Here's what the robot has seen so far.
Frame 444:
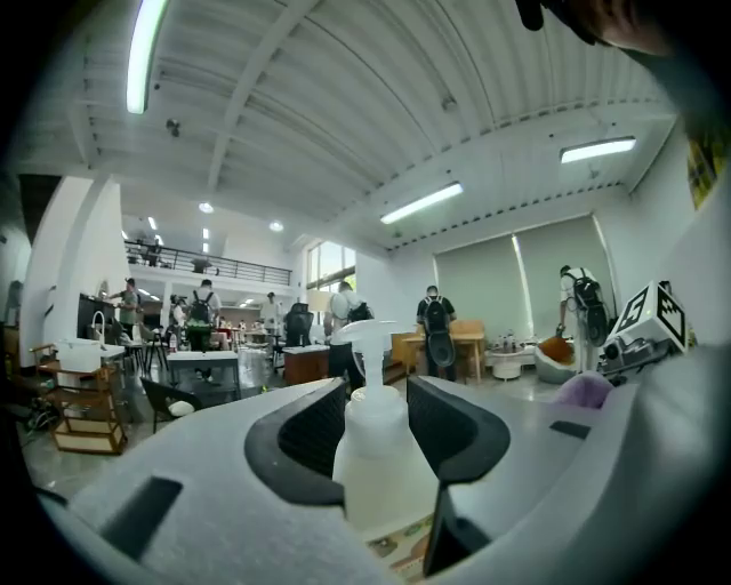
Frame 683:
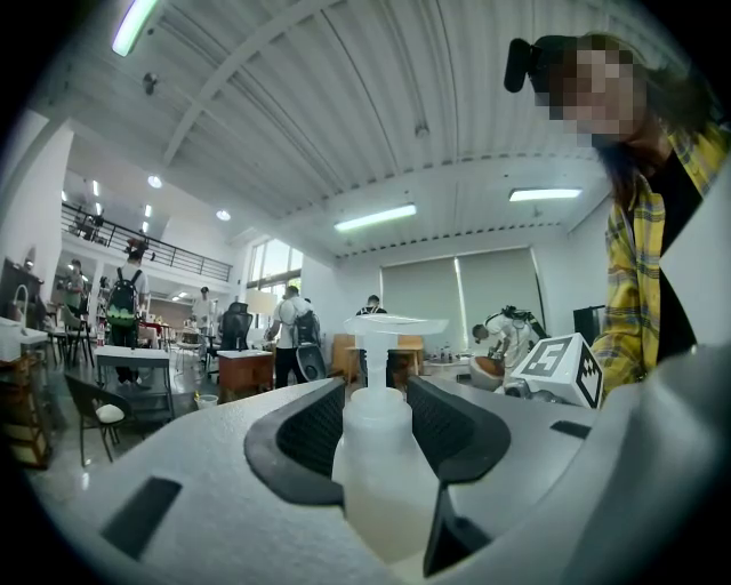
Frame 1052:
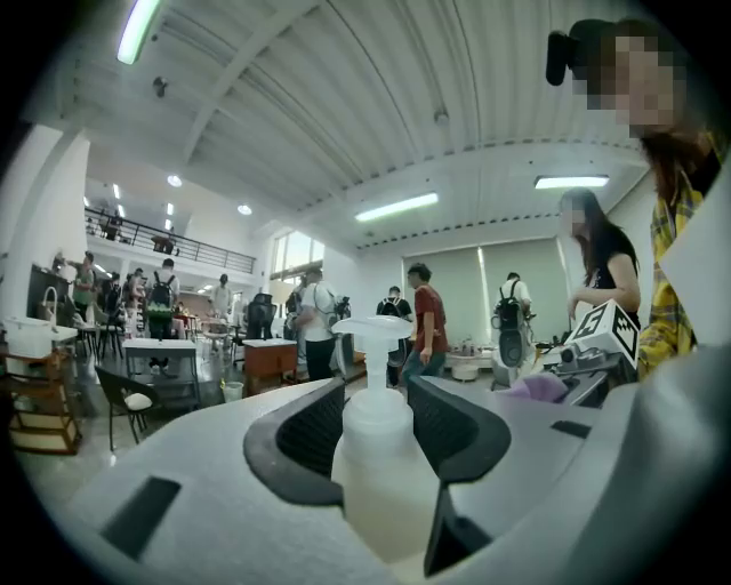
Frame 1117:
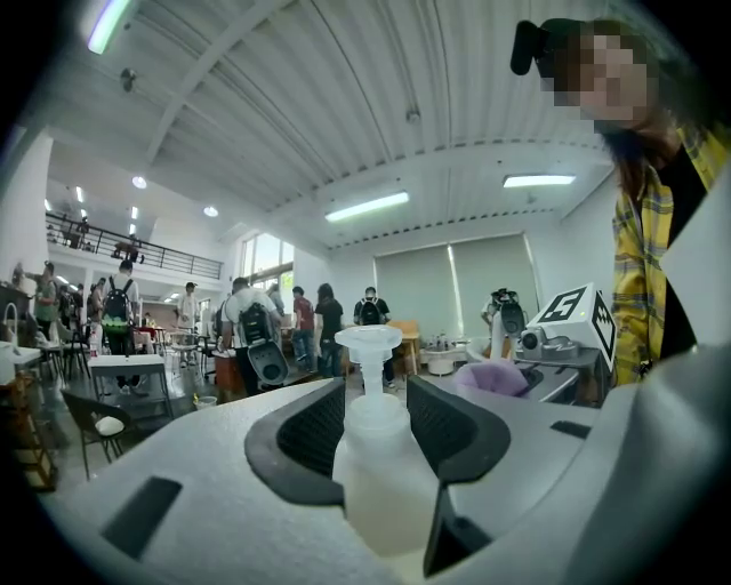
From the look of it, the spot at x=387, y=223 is 3.3 m from the camera.
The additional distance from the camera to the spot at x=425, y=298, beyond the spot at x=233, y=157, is 2.4 m.
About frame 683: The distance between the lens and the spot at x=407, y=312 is 3.9 m.
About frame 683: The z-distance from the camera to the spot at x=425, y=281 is 3.8 m.
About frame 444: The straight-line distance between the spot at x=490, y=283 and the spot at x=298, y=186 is 3.8 m.
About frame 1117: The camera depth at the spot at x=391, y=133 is 1.4 m.
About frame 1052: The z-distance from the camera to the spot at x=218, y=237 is 5.3 m.
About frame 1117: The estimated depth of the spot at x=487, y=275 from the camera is 3.3 m.
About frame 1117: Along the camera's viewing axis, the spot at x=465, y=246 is 3.5 m out.
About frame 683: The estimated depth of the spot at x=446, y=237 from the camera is 3.5 m.
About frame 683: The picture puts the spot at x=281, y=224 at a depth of 2.6 m.
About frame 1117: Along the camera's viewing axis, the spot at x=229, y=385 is 1.5 m out.
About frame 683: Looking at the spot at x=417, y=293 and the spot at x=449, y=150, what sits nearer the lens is the spot at x=449, y=150.
